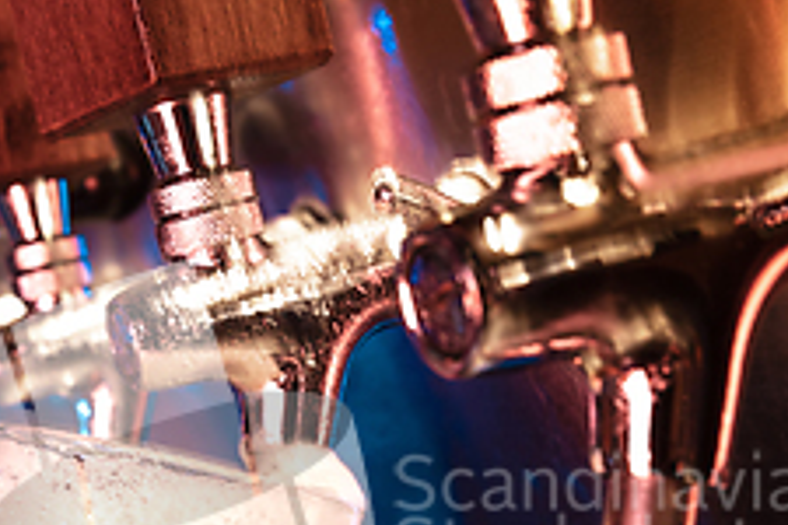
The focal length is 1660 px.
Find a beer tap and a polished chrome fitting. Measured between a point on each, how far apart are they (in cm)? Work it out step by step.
Beer tap: pixel (246, 288), depth ≈ 32.1 cm
Polished chrome fitting: pixel (201, 183), depth ≈ 31.9 cm
Offset in the image plane ≈ 2.2 cm
Depth offset = 32.1 − 31.9 = 0.2 cm
Distance = √(offset in the image plane² + depth offset²) = √(2.2² + 0.2²) = 2.2 cm
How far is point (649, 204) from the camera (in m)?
0.259
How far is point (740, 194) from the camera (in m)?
0.260
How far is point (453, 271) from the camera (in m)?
0.251
